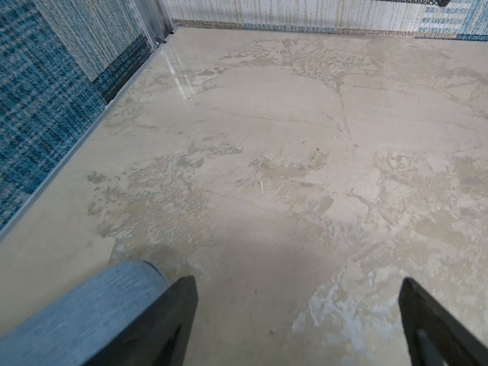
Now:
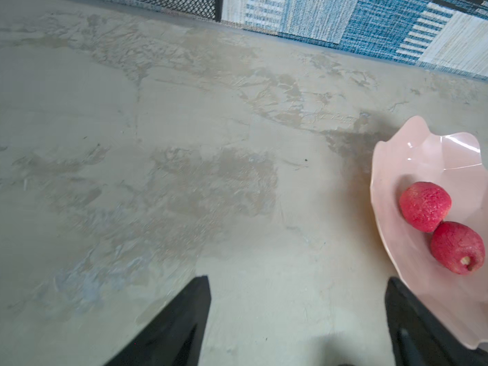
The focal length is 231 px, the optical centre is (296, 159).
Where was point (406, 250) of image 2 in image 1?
out of view
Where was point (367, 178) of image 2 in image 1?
out of view
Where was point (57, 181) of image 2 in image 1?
[289, 185]
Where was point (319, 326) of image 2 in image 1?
out of view
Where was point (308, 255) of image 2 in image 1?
out of view
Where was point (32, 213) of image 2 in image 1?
[273, 218]
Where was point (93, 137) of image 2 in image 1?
[311, 141]
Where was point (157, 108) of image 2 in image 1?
[364, 113]
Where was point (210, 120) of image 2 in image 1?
[424, 124]
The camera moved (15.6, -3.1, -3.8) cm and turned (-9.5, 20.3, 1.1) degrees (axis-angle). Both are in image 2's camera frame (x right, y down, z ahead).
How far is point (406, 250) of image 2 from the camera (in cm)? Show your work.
Same point in image 1: out of view, so can't triangulate
Estimated depth ~ 28.1 cm
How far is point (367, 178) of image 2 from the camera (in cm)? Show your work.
Same point in image 1: out of view, so can't triangulate
Estimated depth ~ 33.3 cm
